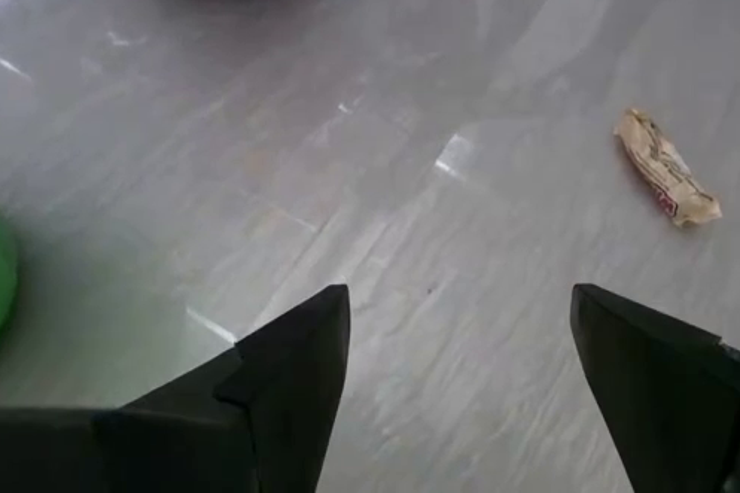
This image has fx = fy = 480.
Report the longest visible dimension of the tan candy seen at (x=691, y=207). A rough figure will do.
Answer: 3 inches
